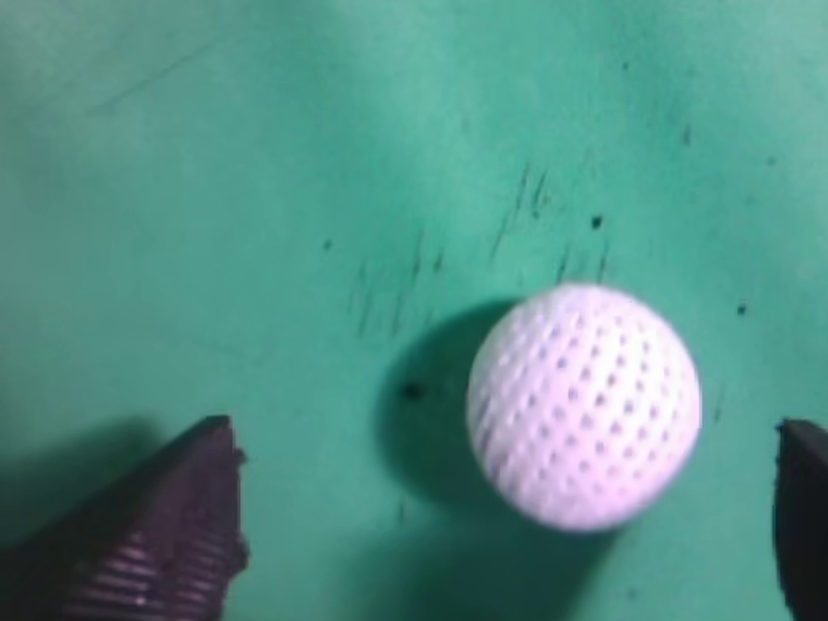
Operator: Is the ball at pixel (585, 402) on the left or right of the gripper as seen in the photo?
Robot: Right.
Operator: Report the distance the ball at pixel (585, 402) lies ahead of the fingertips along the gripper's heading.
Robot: 1.0 centimeters.
